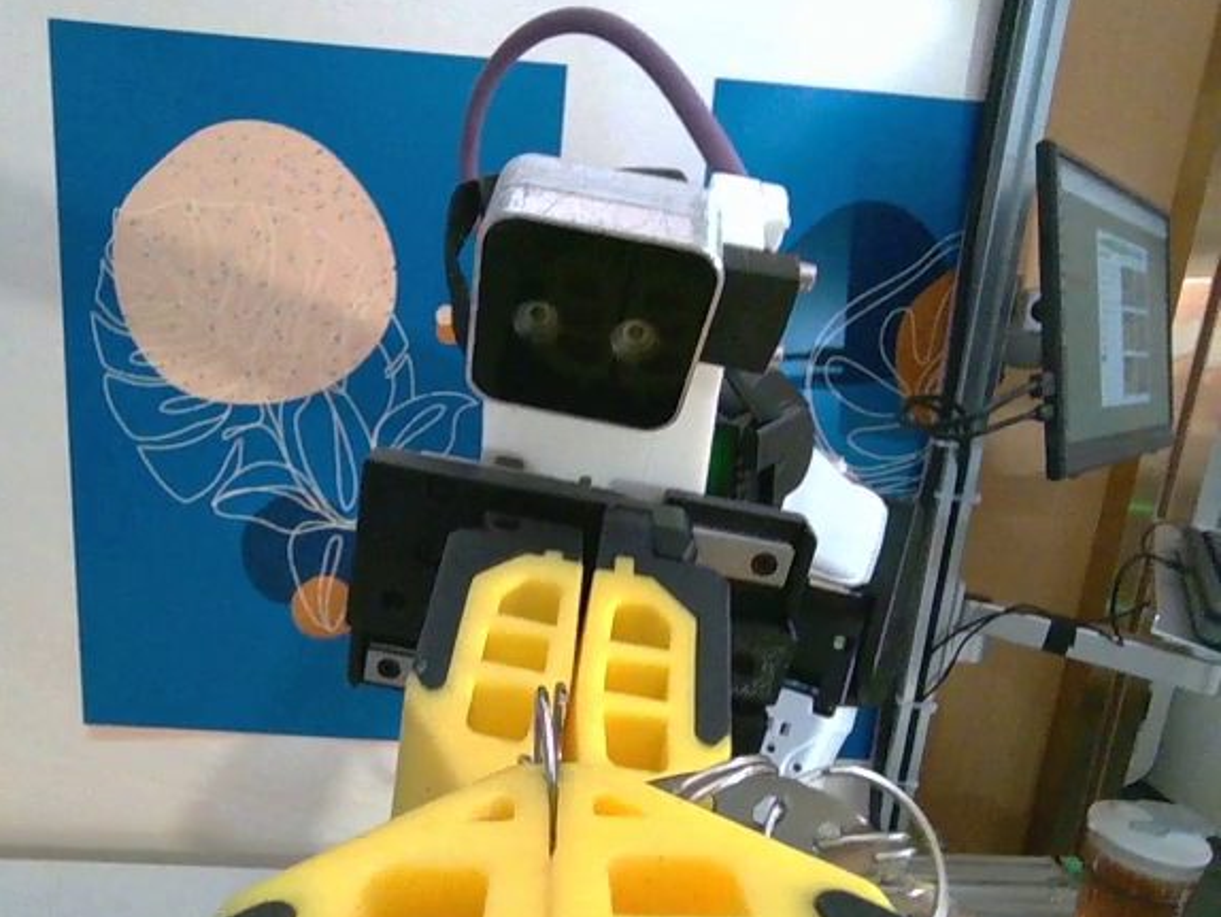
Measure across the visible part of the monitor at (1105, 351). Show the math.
True size ≈ 22.1 cm
Edge pixels: (1102, 174), (1107, 463)
Apparent size = sqrt((1107 - 1102)^2 + (463 - 174)^2) = 289 px
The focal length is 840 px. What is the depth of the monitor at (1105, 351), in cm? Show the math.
Depth = focal length * true size / apparent size = 840 * 22.1 / 289 = 64.2 cm
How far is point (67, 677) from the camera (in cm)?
78.7
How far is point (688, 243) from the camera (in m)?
0.141
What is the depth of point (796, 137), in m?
0.701
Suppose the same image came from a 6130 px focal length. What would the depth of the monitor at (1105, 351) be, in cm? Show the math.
Depth = focal length * true size / apparent size = 6130 * 22.1 / 289 = 468.8 cm
